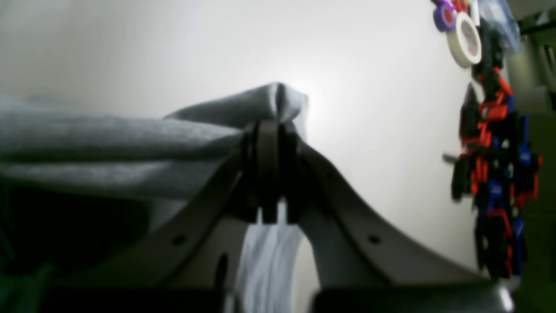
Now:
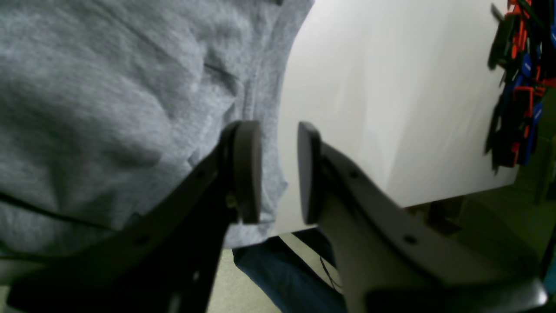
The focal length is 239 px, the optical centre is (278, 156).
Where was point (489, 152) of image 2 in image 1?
[484, 267]
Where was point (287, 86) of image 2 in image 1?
[278, 279]
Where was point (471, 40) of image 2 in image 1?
[430, 185]
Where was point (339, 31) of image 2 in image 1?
hidden
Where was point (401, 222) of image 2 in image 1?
on the gripper
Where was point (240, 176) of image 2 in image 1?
on the gripper
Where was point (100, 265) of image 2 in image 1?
on the gripper
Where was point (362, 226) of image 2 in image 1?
on the gripper
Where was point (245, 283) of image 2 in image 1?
out of view
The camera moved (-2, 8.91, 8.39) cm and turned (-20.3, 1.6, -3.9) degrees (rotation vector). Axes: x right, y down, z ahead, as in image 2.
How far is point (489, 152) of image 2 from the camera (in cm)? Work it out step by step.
Match in image 1: (484, 267)
Lens distortion: small
With the camera's turn undone = (484, 267) rotated by (20.3, -1.6, 3.9) degrees = (449, 186)
Shift in x = 449 - 489 = -40 px
Pixels from centre = 449 - 278 = 171 px
Depth = (focal length × move right - pixels from centre × move ahead) / shift = (239 × (-2) - 171 × 8.39) / (-40) = (-478 - 1434.69) / (-40) = -1912.69 / (-40) = 47.8 cm
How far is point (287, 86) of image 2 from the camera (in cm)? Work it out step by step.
Match in image 1: (278, 279)
Lens distortion: small
With the camera's turn undone = (278, 279) rotated by (20.3, -1.6, 3.9) degrees = (267, 185)
Shift in y = 185 - 86 = 99 px
Pixels from centre = 185 - 156 = 29 px
Depth = (focal length × move down - pixels from centre × move ahead) / shift = (239 × 8.91 - 29 × 8.39) / 99 = (2129.49 - 243.31) / 99 = 1886.18 / 99 = 19.1 cm
